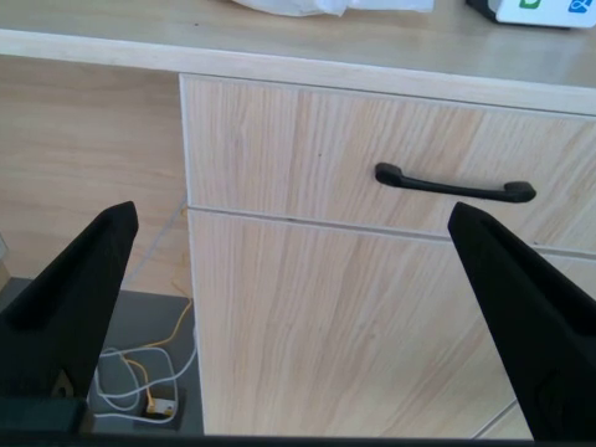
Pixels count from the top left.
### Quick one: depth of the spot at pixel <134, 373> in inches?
Its depth is about 43.4 inches.

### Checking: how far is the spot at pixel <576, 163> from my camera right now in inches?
Close to 13.1 inches.

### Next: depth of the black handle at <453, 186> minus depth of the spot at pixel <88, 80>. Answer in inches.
About -19.6 inches.

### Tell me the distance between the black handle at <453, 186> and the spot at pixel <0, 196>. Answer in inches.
Around 45.6 inches.

